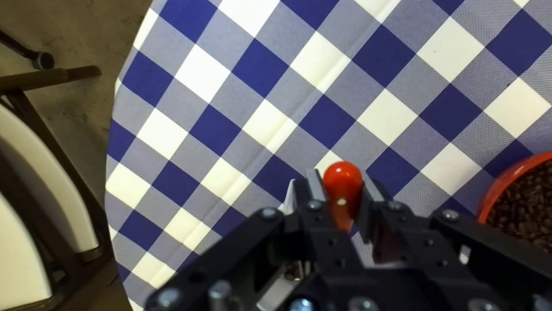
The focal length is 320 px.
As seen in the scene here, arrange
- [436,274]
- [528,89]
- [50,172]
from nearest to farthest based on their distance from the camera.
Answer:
[436,274], [528,89], [50,172]

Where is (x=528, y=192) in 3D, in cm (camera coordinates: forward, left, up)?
(30.0, -24.0, -3.6)

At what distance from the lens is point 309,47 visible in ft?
0.996

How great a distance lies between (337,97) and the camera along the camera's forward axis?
31.5cm

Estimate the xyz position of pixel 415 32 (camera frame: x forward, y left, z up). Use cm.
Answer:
(28.9, -12.8, 11.2)

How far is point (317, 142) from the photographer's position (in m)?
0.332

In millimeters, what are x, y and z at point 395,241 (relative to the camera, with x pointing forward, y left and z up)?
(115, -44, -31)

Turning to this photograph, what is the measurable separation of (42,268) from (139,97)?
555 millimetres

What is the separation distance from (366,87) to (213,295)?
0.887 feet

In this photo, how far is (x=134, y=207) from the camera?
1.269 ft

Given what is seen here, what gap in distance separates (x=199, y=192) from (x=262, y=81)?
0.148m

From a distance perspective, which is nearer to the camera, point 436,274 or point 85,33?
point 436,274

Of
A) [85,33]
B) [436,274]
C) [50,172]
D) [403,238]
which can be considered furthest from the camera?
[85,33]

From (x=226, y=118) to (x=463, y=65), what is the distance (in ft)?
0.770

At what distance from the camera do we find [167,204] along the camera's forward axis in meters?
0.379

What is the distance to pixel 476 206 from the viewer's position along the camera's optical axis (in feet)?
1.095

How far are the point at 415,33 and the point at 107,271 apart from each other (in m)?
1.142

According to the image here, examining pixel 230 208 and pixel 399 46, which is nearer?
pixel 399 46

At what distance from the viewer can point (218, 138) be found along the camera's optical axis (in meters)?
0.344

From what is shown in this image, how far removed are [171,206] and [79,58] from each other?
118.2cm

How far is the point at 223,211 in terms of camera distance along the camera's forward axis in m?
0.371

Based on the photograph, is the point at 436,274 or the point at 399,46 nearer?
the point at 436,274

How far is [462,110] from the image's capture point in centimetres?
30.6
